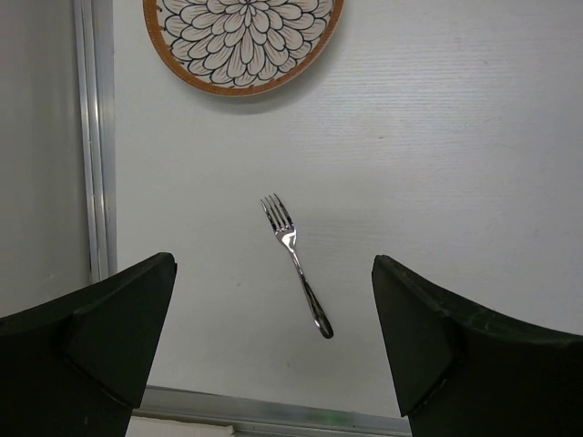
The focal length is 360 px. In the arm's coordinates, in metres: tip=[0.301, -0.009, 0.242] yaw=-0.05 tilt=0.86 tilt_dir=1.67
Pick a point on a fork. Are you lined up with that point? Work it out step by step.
Fork: pixel (284, 228)
Spot straight below the gripper: (318, 229)
Offset right in the image ≈ -0.037 m
Offset up in the image ≈ 0.001 m
Image right, in the arm's axes = (cos(yaw), sin(yaw)) = (cos(-0.05), sin(-0.05)) = (0.999, -0.050)
Image up, in the arm's axes = (-sin(yaw), cos(yaw)) = (0.050, 0.999)
Move = offset right × image right + offset up × image up = -0.037 × (0.999, -0.050) + 0.001 × (0.050, 0.999) = (-0.037, 0.003) m
Goal = tip + move = (0.301, -0.009) + (-0.037, 0.003) = (0.264, -0.006) m
Length of the move = √((-0.037)² + 0.003²) = 0.037 m
Lined up (within 0.02 m)? 0.037 ≥ 0.02, so no
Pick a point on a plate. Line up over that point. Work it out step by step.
Plate: pixel (230, 47)
Spot straight below the gripper: (318, 229)
Offset right in the image ≈ -0.095 m
Offset up in the image ≈ 0.194 m
Image right, in the arm's axes = (cos(yaw), sin(yaw)) = (cos(-0.05), sin(-0.05)) = (0.999, -0.050)
Image up, in the arm's axes = (-sin(yaw), cos(yaw)) = (0.050, 0.999)
Move = offset right × image right + offset up × image up = -0.095 × (0.999, -0.050) + 0.194 × (0.050, 0.999) = (-0.085, 0.199) m
Goal = tip + move = (0.301, -0.009) + (-0.085, 0.199) = (0.216, 0.190) m
Length of the move = √((-0.085)² + 0.199²) = 0.216 m
Lined up already (within 0.02 m)? 0.216 ≥ 0.02, so no
